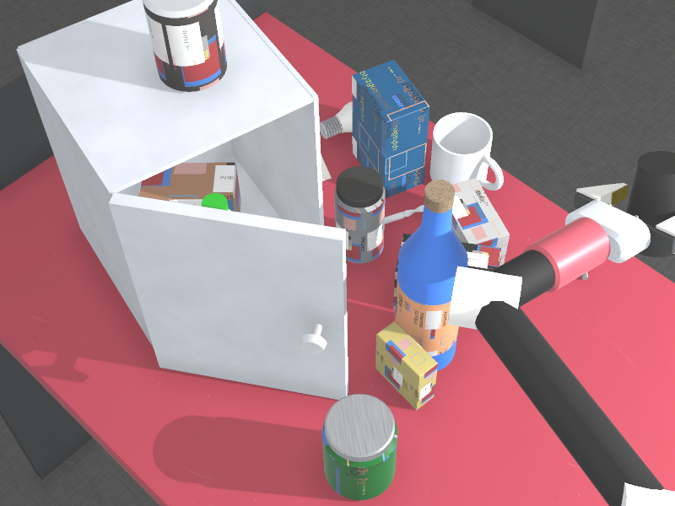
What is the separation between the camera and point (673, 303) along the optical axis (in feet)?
4.30

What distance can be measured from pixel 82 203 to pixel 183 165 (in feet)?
0.51

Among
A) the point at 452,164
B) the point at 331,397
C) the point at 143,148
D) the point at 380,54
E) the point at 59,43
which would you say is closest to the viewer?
the point at 143,148

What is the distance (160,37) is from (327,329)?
349 millimetres

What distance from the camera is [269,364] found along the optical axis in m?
1.20

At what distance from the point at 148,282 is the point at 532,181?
56.81 inches

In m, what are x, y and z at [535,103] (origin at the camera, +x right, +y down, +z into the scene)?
(0.484, -0.366, 2.529)

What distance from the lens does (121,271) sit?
3.982 feet

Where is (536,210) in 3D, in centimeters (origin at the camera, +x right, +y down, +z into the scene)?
(26.9, -5.8, 140.2)

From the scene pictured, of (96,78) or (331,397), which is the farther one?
(331,397)

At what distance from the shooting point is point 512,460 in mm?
1188

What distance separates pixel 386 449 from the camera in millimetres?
1086

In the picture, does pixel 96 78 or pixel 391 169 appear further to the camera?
pixel 391 169

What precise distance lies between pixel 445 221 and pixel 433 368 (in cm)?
20.1

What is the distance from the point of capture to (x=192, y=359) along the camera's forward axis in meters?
1.23

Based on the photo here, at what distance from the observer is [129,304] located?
129.5cm

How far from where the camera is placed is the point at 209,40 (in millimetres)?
1044
